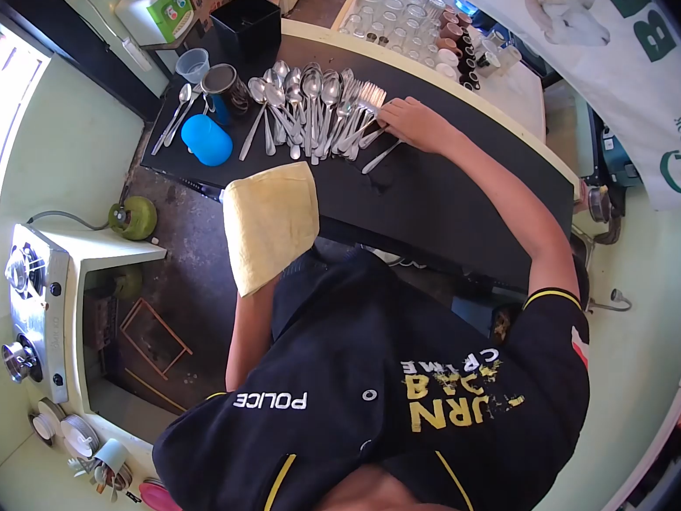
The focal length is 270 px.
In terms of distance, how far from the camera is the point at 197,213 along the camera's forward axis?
142.1 cm

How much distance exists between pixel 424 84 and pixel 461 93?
0.404 ft

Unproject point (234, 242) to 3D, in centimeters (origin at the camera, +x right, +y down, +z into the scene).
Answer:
(-15.8, -1.9, 38.0)

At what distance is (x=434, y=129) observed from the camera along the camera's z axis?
42.9 centimetres

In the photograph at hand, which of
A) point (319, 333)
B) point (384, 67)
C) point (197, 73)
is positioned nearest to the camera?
point (319, 333)

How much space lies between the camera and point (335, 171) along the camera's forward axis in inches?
20.27

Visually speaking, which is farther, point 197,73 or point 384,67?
point 384,67

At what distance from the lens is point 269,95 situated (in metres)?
0.442

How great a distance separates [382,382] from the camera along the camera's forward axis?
0.224 m

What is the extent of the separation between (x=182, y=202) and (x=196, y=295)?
0.580 m

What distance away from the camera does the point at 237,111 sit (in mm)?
429

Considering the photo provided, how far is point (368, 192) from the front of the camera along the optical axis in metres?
0.531

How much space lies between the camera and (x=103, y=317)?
47.54 inches

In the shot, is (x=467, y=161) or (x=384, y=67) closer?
(x=467, y=161)

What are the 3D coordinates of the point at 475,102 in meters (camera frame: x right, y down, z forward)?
(0.378, -0.421, 0.588)

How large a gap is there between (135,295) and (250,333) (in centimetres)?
153.4

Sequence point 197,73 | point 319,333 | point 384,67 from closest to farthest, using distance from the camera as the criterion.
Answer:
point 319,333 → point 197,73 → point 384,67

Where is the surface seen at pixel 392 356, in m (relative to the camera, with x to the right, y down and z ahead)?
(0.056, 0.107, 0.270)

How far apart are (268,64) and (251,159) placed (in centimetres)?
21.7

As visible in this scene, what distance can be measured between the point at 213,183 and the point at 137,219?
1.031 m

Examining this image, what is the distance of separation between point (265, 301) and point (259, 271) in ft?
0.225

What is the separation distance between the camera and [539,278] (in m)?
0.277
